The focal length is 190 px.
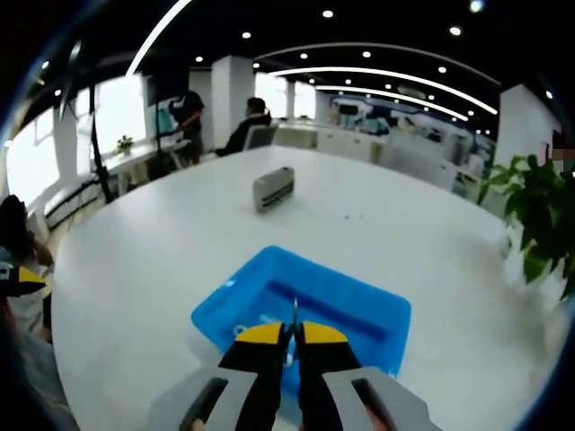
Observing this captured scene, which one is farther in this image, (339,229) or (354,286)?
(339,229)

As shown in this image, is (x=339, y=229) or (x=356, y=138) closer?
(x=339, y=229)

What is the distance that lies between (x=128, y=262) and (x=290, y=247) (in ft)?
0.94

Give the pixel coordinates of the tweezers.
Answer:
[295,315]

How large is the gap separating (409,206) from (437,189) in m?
0.37

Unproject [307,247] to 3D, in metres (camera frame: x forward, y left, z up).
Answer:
(0.298, -0.027, -0.029)

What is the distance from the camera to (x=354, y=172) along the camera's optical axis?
2.151 feet

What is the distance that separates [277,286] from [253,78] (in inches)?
172.63

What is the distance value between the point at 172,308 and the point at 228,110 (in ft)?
12.61

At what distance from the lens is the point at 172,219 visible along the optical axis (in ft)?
1.17

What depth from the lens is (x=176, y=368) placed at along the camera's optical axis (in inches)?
4.98

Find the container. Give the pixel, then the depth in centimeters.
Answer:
(269, 288), 22.3 centimeters

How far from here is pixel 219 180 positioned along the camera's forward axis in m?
0.55

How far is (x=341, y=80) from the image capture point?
13.229 feet

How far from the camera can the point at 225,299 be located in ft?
0.54

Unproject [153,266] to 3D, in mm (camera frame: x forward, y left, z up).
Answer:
(240, 217, -59)

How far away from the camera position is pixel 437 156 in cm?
102.5

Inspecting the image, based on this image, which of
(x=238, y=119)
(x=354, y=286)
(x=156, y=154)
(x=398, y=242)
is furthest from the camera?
(x=238, y=119)

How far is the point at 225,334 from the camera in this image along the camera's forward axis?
161mm
